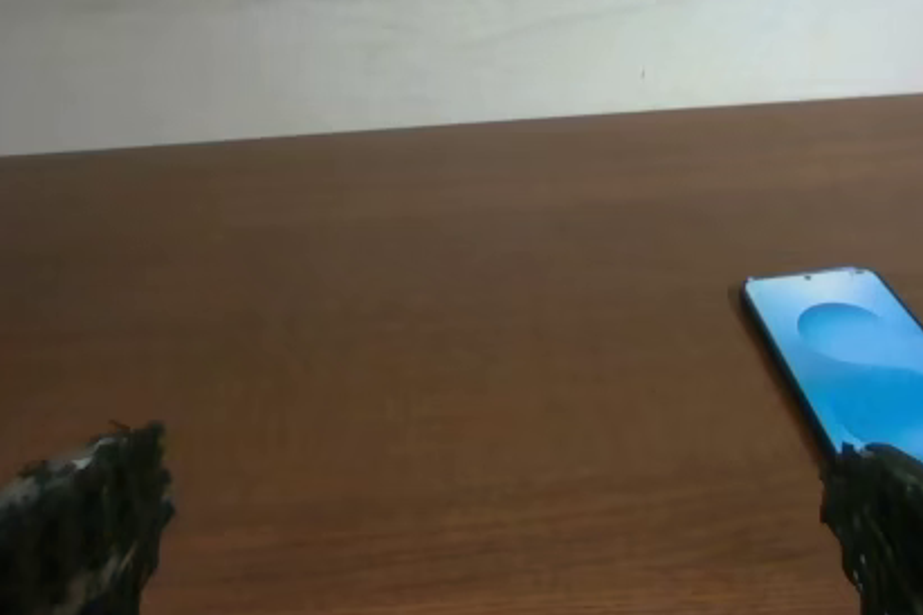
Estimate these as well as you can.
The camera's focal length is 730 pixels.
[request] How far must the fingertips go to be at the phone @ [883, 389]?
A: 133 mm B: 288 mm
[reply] B
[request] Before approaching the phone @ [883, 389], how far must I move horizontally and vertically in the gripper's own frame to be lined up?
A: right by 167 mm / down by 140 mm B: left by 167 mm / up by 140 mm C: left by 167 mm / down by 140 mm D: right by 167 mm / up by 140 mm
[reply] A
